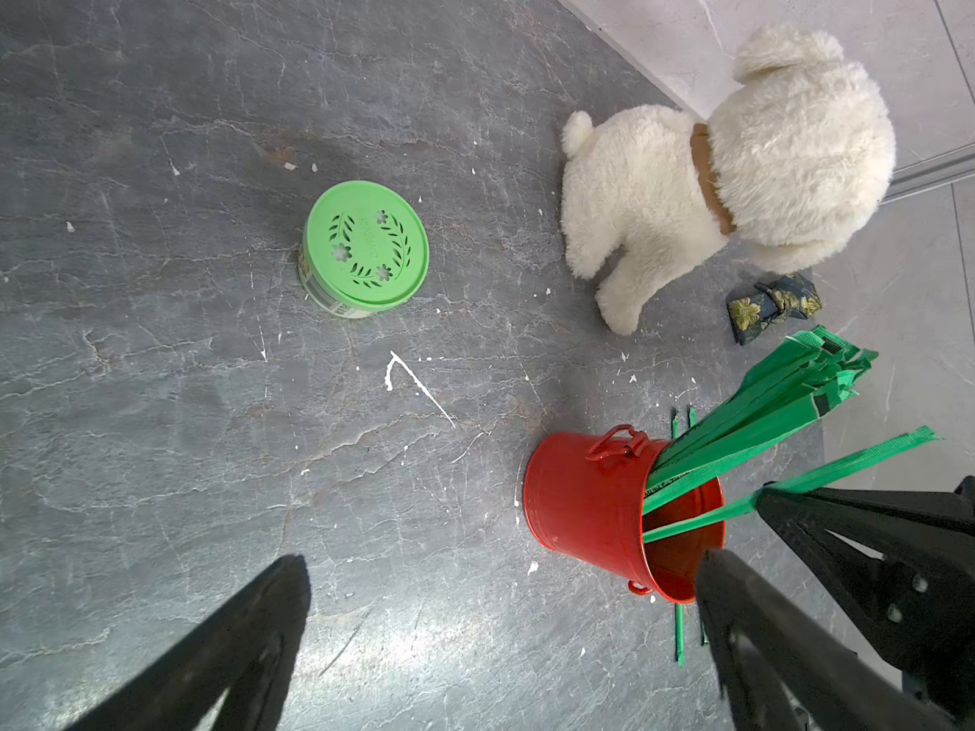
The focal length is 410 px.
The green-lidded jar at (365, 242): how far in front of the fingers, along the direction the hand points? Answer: ~6.4in.
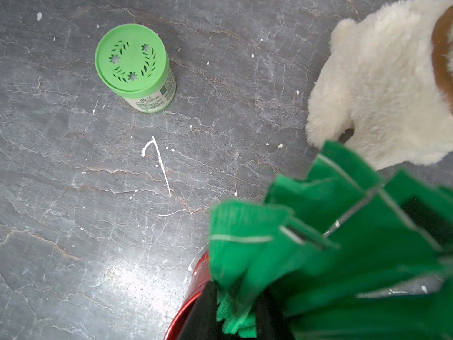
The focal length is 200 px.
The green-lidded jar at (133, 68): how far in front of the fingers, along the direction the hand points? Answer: ~6.1in.
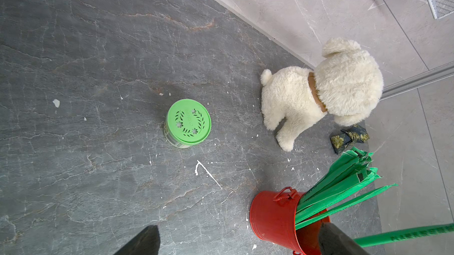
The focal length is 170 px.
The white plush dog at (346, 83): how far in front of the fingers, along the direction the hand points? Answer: ~9.5in.
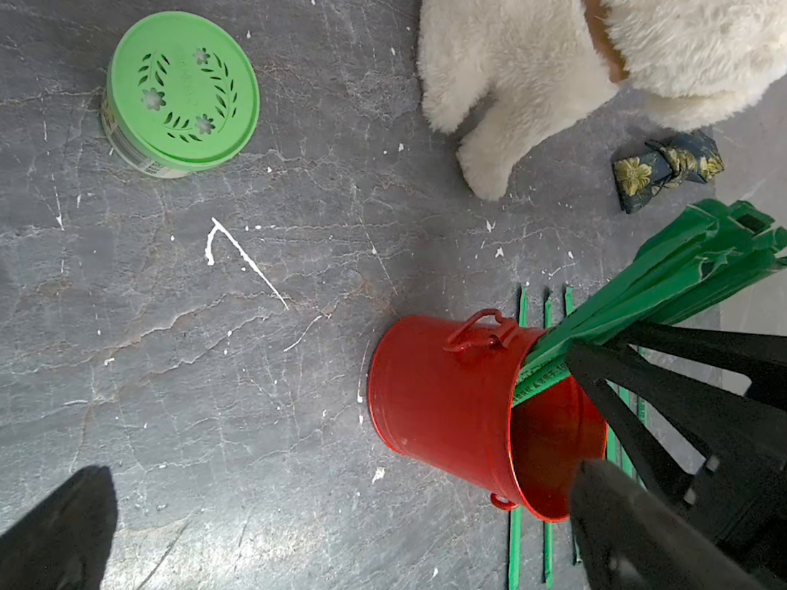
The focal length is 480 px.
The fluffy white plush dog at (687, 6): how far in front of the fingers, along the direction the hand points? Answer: ~8.8in.
